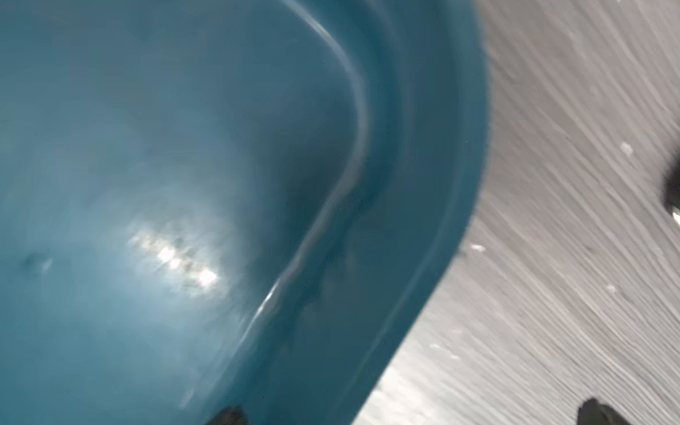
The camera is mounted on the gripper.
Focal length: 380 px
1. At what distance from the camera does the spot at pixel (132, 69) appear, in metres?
0.124 m
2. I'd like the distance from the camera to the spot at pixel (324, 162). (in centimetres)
13.1 cm
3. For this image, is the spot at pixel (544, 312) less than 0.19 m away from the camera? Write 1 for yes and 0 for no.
1
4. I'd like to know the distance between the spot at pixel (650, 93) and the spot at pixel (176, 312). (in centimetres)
19.2 cm
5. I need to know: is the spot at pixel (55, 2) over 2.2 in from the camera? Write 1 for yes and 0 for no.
1
